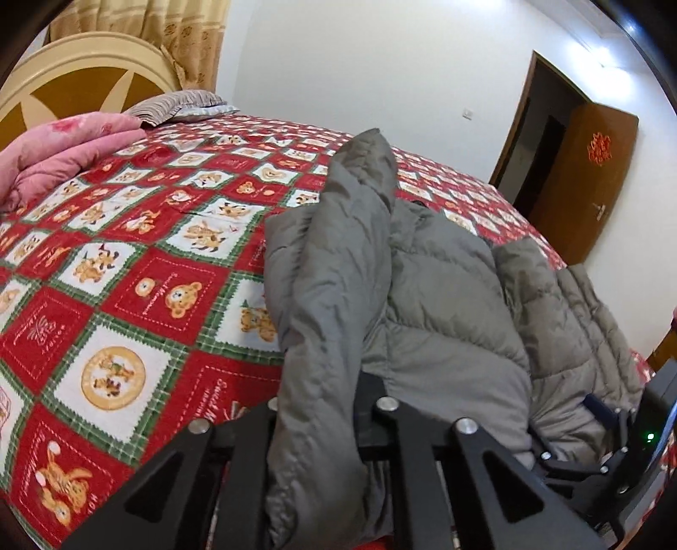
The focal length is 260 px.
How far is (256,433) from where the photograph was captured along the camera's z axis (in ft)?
0.206

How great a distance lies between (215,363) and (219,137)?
2.121 feet

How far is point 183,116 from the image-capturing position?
827 mm

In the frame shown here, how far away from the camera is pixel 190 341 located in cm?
16.4

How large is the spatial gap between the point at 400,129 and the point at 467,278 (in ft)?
7.138

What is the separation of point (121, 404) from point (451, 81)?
2.534 meters

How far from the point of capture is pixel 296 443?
5.9cm

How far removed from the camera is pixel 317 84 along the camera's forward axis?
167.7 centimetres

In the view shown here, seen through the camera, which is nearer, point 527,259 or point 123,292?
point 123,292

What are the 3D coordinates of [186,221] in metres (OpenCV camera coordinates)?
(-0.175, -0.082, 0.273)

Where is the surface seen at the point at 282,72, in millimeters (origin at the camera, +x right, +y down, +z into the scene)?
(-414, -1851, 1623)

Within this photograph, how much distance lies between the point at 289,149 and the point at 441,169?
0.781m

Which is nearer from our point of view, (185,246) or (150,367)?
(150,367)

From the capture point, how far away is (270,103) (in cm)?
181.6

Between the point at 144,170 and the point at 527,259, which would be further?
the point at 144,170

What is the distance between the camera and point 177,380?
13.9cm

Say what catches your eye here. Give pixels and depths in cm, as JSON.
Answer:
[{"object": "bed", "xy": [127, 275], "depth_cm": 18.5}]

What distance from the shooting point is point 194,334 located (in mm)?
170
